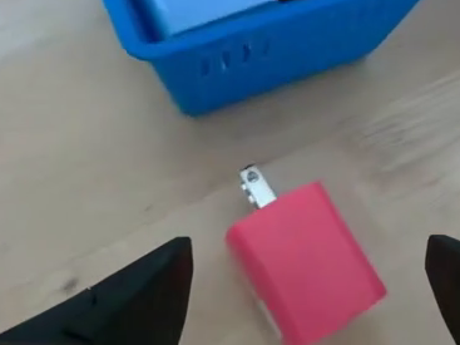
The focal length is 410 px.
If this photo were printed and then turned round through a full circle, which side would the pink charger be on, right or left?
right

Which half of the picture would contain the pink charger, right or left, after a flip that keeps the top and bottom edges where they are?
left

